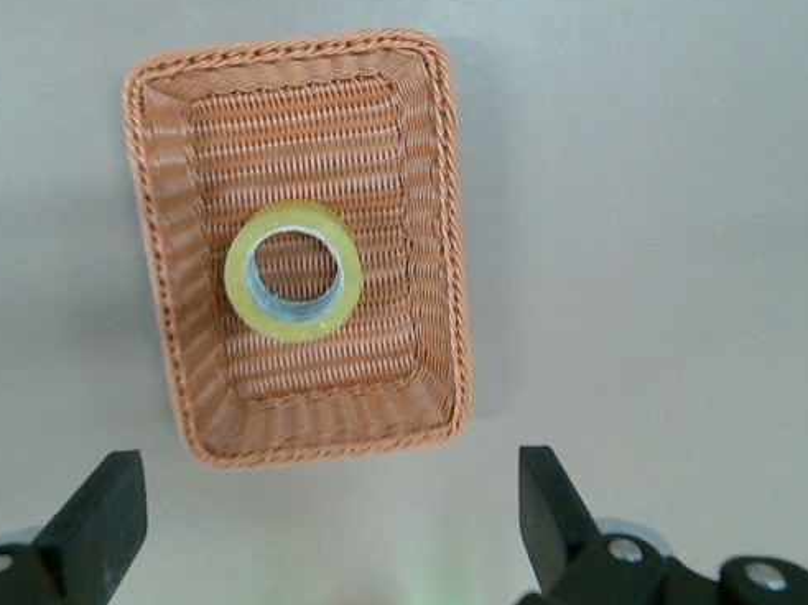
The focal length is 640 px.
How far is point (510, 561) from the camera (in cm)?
63.0
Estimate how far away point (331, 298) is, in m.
0.529
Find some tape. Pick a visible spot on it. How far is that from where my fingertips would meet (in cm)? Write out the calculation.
Where the fingertips would meet: pixel (332, 459), depth ≈ 16.4 cm
Tape: pixel (283, 319), depth ≈ 52.5 cm
Forward = object depth - fingertip depth = 52.5 - 16.4 = 36.1 cm
Right of the fingertips ≈ -6.4 cm
Down from the fingertips ≈ 1.6 cm
Distance = √(forward² + right² + down²) = √(36.1² + (-6.4)² + 1.6²) = 36.7 cm
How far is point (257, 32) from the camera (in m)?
0.513
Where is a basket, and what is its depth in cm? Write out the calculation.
Location: (339, 122)
Edge pixels: (282, 41), (323, 457)
Span in the image = √((323 - 282)² + (457 - 41)²) = 418 px
True span ≈ 33.9 cm
Depth = focal length × true span / span in the image = 640 × 33.9 / 418 = 51.9 cm
